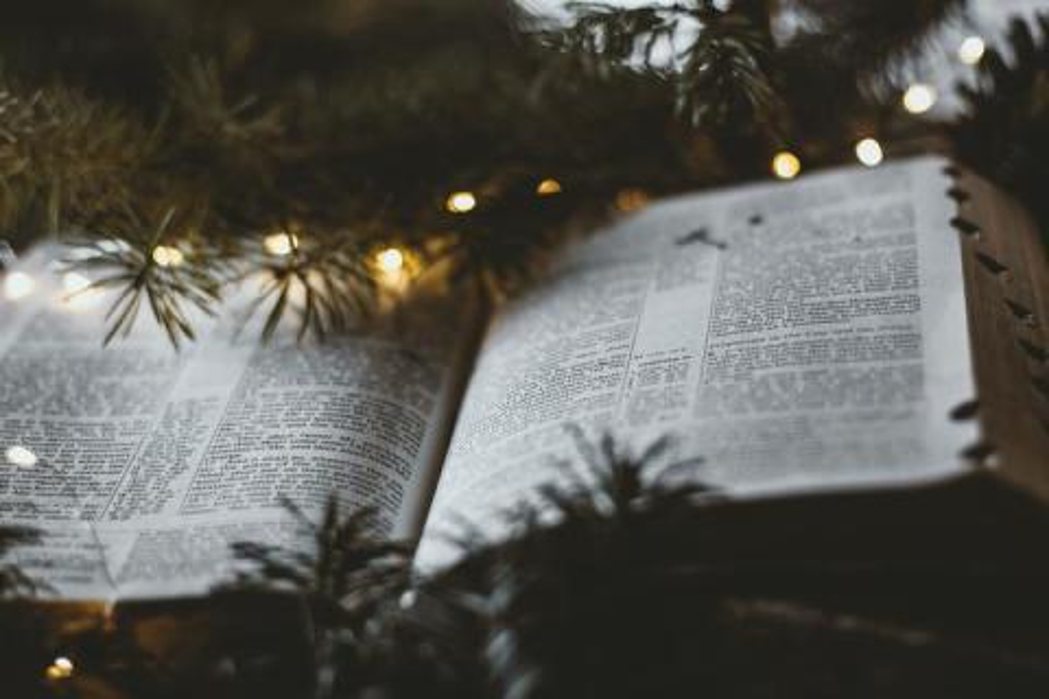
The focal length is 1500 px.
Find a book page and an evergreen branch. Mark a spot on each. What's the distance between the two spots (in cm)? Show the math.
Book page: pixel (735, 348), depth ≈ 44.3 cm
Evergreen branch: pixel (156, 278), depth ≈ 46.9 cm
Gap in the image plane ≈ 17.9 cm
Depth gap = 46.9 - 44.3 = 2.6 cm
Straight-line distance = √(gap in the image plane² + depth gap²) = √(17.9² + 2.6²) = 18.1 cm
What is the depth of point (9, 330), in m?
0.516
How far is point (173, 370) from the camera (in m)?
0.496
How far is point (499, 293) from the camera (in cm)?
51.7
